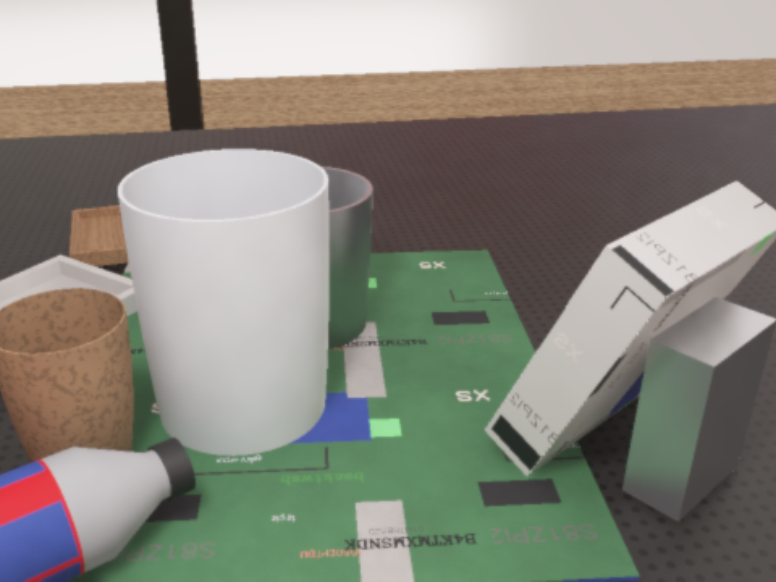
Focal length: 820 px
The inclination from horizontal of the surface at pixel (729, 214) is 24 deg.
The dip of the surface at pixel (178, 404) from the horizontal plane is 87 deg.
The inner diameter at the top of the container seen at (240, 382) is 11 centimetres.
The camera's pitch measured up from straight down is 62 deg.
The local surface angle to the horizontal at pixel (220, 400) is 87 deg.
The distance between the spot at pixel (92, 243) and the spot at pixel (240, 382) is 35 centimetres.
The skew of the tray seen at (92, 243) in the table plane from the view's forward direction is 18 deg.
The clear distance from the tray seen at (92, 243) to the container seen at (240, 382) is 19 centimetres.
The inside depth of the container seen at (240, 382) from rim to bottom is 15 centimetres.
